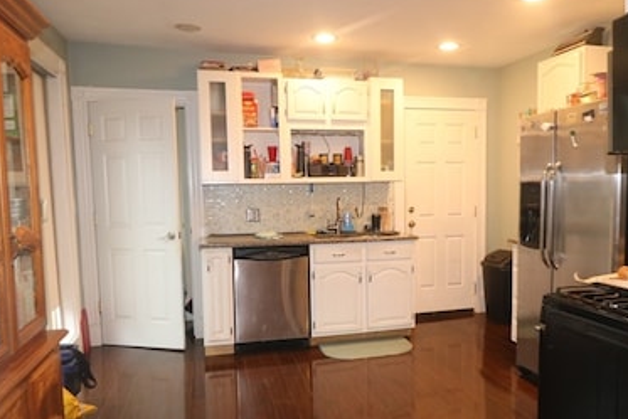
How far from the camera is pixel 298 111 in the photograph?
15.1ft

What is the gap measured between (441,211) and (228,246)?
2277 mm

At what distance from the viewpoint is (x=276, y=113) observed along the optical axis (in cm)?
463

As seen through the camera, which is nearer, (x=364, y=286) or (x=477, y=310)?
(x=364, y=286)

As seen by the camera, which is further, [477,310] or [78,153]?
[477,310]

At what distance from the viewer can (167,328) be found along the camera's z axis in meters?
4.54

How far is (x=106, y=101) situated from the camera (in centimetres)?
459

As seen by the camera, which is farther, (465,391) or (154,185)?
(154,185)

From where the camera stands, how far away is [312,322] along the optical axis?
4.39 meters

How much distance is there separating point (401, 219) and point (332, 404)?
2402 mm

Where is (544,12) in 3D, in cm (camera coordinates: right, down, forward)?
(160, -135, 369)

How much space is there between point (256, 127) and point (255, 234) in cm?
94

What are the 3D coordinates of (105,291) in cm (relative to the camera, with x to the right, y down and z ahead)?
(-177, 72, 465)

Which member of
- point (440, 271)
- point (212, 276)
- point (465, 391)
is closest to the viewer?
point (465, 391)

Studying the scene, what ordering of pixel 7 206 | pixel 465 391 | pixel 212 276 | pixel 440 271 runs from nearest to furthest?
1. pixel 7 206
2. pixel 465 391
3. pixel 212 276
4. pixel 440 271

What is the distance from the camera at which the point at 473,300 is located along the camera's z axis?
5.43 m

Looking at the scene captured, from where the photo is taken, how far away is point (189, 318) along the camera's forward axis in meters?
5.02

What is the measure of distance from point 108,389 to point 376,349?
6.57ft

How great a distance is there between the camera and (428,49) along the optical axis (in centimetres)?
472

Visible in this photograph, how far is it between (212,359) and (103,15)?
260 centimetres

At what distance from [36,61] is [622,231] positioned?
383cm

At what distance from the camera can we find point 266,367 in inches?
155

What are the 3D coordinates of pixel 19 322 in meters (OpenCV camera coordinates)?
(-1.06, 0.41, 1.98)
